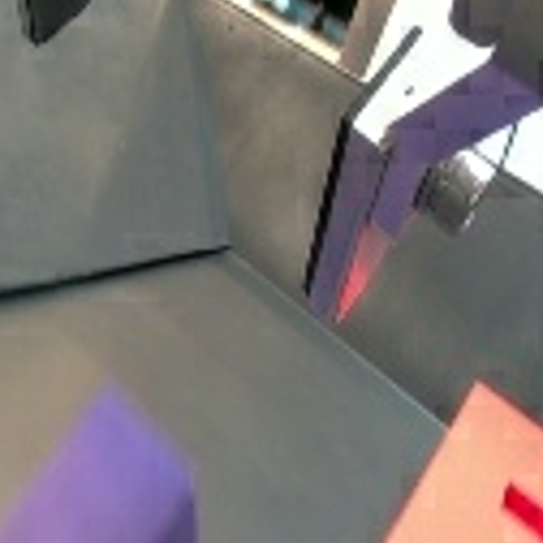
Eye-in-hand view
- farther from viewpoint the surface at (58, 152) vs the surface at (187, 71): surface at (187, 71)
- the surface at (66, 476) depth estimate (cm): 15.1
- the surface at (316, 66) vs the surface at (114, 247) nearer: surface at (114, 247)
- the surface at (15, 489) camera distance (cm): 26.3
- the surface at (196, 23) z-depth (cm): 62.8
